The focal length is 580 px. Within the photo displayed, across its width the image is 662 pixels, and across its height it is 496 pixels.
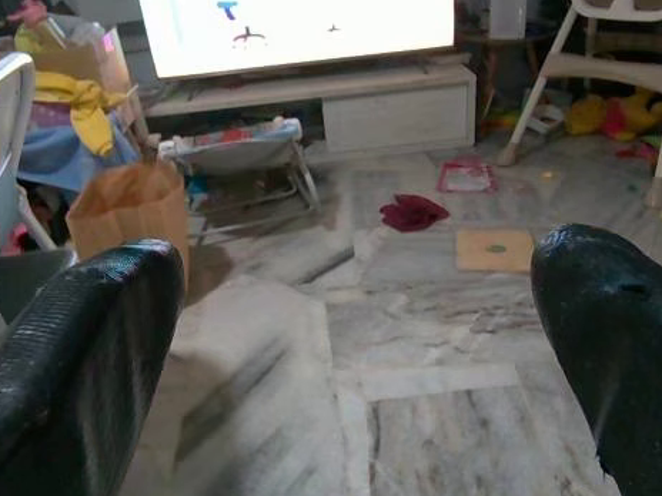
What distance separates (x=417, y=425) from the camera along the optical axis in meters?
1.116

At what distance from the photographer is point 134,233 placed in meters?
1.359

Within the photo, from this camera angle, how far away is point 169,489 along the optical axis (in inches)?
41.17

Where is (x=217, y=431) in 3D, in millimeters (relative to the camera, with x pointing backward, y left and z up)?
(-1152, 224, -362)

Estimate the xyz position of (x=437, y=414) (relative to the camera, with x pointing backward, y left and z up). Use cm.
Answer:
(-113.6, -20.7, -32.3)

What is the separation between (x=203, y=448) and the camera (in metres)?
1.121

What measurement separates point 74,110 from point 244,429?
1.042 meters

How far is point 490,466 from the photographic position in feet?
3.352

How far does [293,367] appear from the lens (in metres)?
1.287

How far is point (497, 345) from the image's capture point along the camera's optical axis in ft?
4.204

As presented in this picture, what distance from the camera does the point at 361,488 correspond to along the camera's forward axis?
101.0 cm

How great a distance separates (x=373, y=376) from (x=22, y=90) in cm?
84.2

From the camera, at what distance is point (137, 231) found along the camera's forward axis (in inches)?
53.60

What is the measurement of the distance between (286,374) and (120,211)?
526mm

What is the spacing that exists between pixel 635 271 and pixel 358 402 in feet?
3.754

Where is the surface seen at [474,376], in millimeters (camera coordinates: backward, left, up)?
(-1208, -297, -267)

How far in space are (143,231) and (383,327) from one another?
61.1cm

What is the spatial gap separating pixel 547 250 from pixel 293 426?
1.105 m
